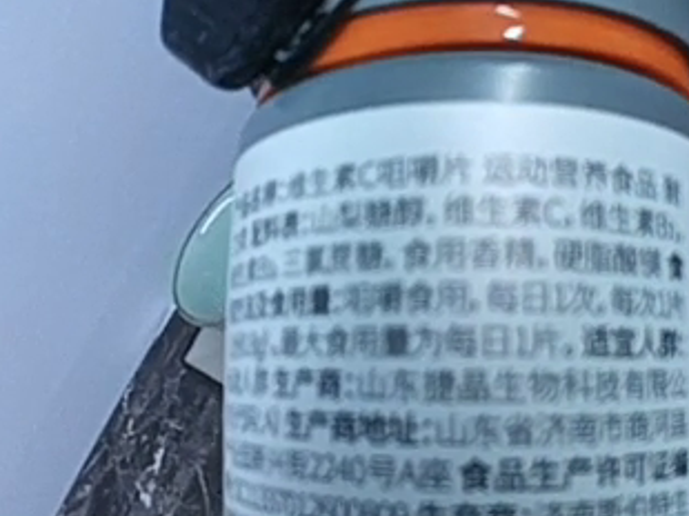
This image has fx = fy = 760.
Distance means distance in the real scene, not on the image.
Tell me how far it is between point column 256, row 494 and point column 161, row 417. Round it. Reply in plain English.
Around 19 in, point to point.
Tell me how far it is between point column 5, row 361 and point column 503, row 239. Round it. Reply in plain English.
Around 22 in, point to point.
Tell me how far it is between point column 332, row 132 and point column 7, row 194. Round it. Reply in plain English.
Around 21 in, point to point.
distance from camera to point column 5, row 361? Round it. Reply in plain English.
21 in from the camera.
How far from the camera would you say point column 161, row 417 is? Round it. Reply in plain English.
Depth: 21 in.
Checking: how far is point column 256, row 494 from my camera right now? Round it. Reply in plain English.
Around 3 in.
